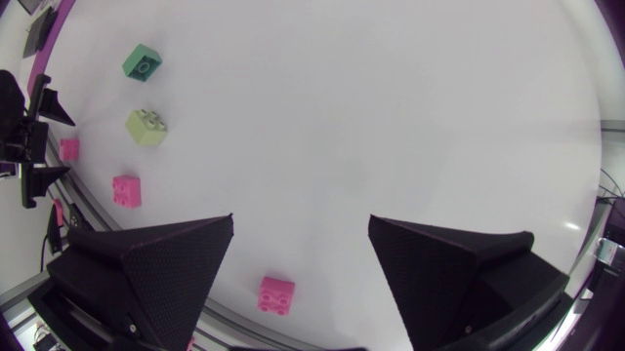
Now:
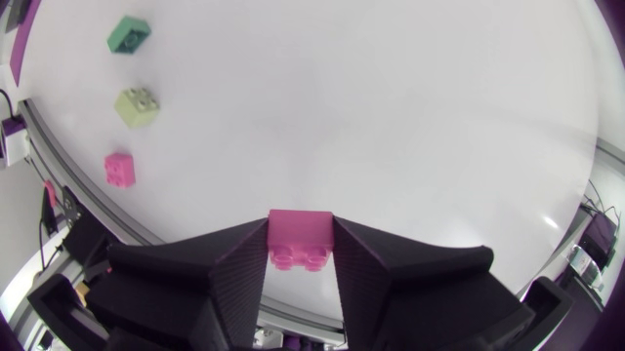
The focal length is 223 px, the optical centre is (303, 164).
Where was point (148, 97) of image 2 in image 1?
[157, 120]
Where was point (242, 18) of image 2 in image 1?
[243, 46]
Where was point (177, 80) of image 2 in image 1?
[185, 104]
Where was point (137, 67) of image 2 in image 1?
[148, 93]
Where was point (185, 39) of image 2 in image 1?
[193, 67]
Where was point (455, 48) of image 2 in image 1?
[442, 54]
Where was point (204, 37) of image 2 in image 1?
[210, 65]
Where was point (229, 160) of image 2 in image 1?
[232, 180]
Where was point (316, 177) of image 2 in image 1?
[320, 194]
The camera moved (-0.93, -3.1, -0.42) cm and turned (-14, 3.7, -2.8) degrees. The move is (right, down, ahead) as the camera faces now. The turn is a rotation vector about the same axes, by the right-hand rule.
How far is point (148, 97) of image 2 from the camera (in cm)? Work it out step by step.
Match in image 1: (157, 120)
Lens distortion: too large to triangulate
Estimated depth ≈ 15.7 cm
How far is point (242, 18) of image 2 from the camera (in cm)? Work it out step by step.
Match in image 1: (243, 46)
Lens distortion: too large to triangulate
Estimated depth ≈ 14.4 cm
